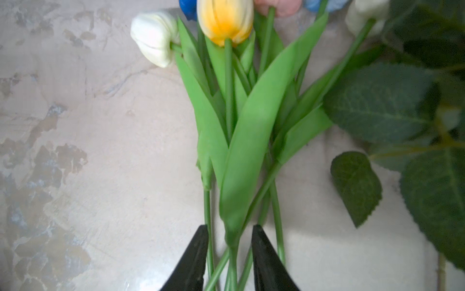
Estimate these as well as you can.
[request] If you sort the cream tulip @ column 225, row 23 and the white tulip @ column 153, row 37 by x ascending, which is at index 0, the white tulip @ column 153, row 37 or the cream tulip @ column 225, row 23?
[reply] the white tulip
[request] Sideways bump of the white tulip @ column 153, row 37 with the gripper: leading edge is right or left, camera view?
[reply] left
